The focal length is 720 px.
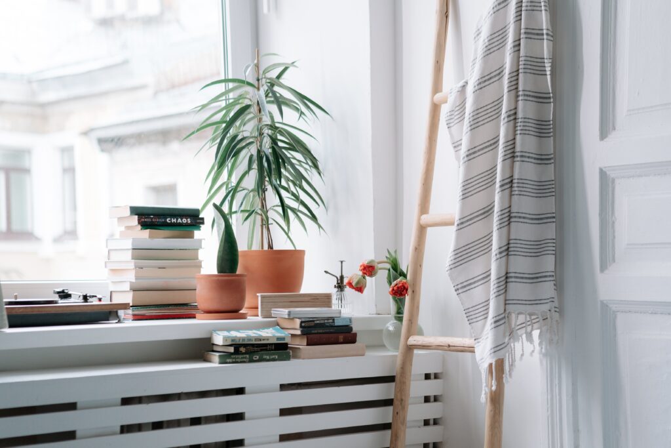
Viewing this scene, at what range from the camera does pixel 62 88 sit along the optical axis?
2.49 metres

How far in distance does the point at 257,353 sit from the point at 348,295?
2.00 feet

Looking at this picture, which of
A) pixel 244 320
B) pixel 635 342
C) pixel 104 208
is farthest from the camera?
pixel 104 208

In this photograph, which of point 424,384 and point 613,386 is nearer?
point 613,386

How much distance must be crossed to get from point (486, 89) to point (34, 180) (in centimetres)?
156

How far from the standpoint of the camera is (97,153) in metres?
2.54

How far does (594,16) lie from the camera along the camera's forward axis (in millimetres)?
1574

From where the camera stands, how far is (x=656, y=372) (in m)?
1.45

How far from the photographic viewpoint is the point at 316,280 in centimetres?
256

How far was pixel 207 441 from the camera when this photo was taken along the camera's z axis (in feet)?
5.63

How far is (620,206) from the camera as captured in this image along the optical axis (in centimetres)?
153

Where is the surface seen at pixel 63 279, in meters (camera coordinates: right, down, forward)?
(-0.91, 0.19, 2.44)

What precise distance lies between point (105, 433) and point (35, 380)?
0.20 meters

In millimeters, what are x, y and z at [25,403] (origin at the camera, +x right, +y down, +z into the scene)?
(-665, 383, 1552)

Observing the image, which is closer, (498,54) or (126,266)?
(498,54)

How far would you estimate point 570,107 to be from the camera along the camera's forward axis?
1640 mm

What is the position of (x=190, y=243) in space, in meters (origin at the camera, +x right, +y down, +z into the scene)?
(-0.44, 0.06, 2.21)

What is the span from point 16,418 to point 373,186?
3.94 feet

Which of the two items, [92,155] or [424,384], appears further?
[92,155]

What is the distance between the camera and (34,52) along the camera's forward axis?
2.44 meters

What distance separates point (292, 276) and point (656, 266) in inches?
45.5

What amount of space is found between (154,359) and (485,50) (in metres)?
1.14

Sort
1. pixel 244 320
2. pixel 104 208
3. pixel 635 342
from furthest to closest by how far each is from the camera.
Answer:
pixel 104 208
pixel 244 320
pixel 635 342
